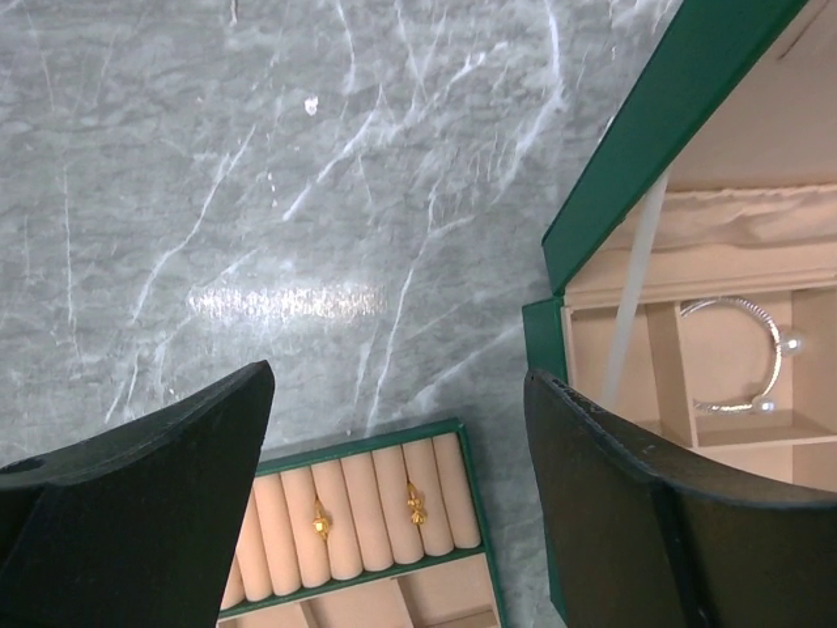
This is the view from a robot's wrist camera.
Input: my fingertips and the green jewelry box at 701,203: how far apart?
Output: About 14 cm from the green jewelry box at 701,203.
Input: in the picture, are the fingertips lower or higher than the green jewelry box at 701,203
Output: The fingertips are lower in the picture.
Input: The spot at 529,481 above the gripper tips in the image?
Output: No.
